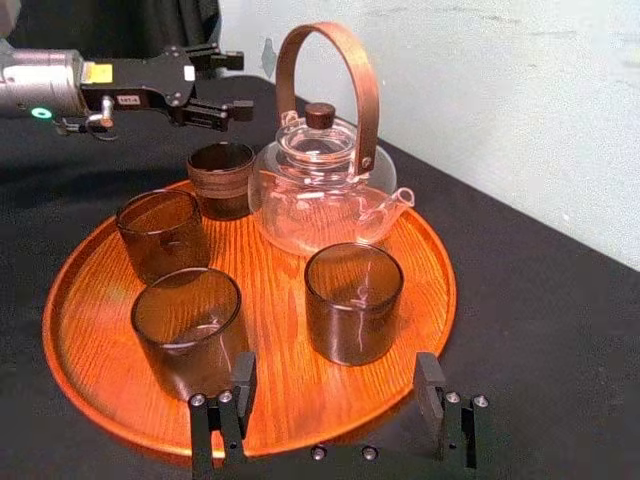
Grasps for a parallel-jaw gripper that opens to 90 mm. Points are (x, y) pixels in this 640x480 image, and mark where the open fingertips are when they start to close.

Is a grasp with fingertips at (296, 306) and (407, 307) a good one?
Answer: Yes

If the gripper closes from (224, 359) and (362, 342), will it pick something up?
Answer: No

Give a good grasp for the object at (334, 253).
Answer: [[291, 298], [414, 308]]

